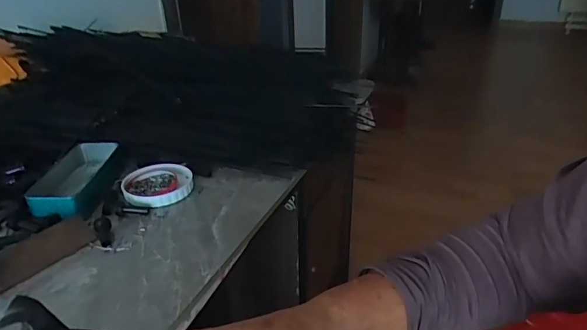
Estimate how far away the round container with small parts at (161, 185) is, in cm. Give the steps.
Edge pixels: (121, 191), (193, 178)
True span ≈ 9.9 cm
Span in the image = √((193 − 121)² + (191 − 178)²) = 73 px
Focal length ≈ 430 px
Depth = focal length × true span / span in the image = 430 × 9.9 / 73 = 58.3 cm
